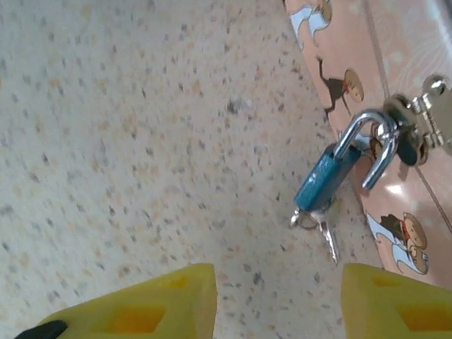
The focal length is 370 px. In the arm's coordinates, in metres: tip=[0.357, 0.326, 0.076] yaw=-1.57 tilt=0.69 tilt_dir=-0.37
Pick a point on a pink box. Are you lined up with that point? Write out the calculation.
Pink box: pixel (348, 18)
Where the gripper would land, going straight down: (235, 253)
Gap right in the image ≈ 0.030 m
Gap up in the image ≈ 0.082 m
Image right, in the arm's axes = (cos(yaw), sin(yaw)) = (cos(-1.57), sin(-1.57)) = (0.001, -1.000)
Image up, in the arm's axes = (-sin(yaw), cos(yaw)) = (1.000, 0.001)
Move = gap right × image right + gap up × image up = 0.030 × (0.001, -1.000) + 0.082 × (1.000, 0.001) = (0.082, -0.030) m
Goal = tip + move = (0.357, 0.326) + (0.082, -0.030) = (0.439, 0.296) m
Length of the move = √(0.082² + (-0.030)²) = 0.087 m
Lined up (within 0.02 m)? 0.087 ≥ 0.02, so no
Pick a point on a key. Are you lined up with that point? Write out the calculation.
Key: pixel (328, 242)
Where the gripper would land, going straight down: (235, 253)
Gap right in the image ≈ 0.041 m
Gap up in the image ≈ 0.003 m
Image right, in the arm's axes = (cos(yaw), sin(yaw)) = (cos(-1.57), sin(-1.57)) = (0.001, -1.000)
Image up, in the arm's axes = (-sin(yaw), cos(yaw)) = (1.000, 0.001)
Move = gap right × image right + gap up × image up = 0.041 × (0.001, -1.000) + 0.003 × (1.000, 0.001) = (0.003, -0.041) m
Goal = tip + move = (0.357, 0.326) + (0.003, -0.041) = (0.360, 0.285) m
Length of the move = √(0.003² + (-0.041)²) = 0.041 m
Lined up (within 0.02 m)? 0.041 ≥ 0.02, so no
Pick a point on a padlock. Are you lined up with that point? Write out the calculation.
Padlock: pixel (327, 178)
Where the gripper would land, going straight down: (235, 253)
Gap right in the image ≈ 0.028 m
Gap up in the image ≈ 0.029 m
Image right, in the arm's axes = (cos(yaw), sin(yaw)) = (cos(-1.57), sin(-1.57)) = (0.001, -1.000)
Image up, in the arm's axes = (-sin(yaw), cos(yaw)) = (1.000, 0.001)
Move = gap right × image right + gap up × image up = 0.028 × (0.001, -1.000) + 0.029 × (1.000, 0.001) = (0.029, -0.028) m
Goal = tip + move = (0.357, 0.326) + (0.029, -0.028) = (0.386, 0.298) m
Length of the move = √(0.029² + (-0.028)²) = 0.040 m
Lined up (within 0.02 m)? 0.040 ≥ 0.02, so no
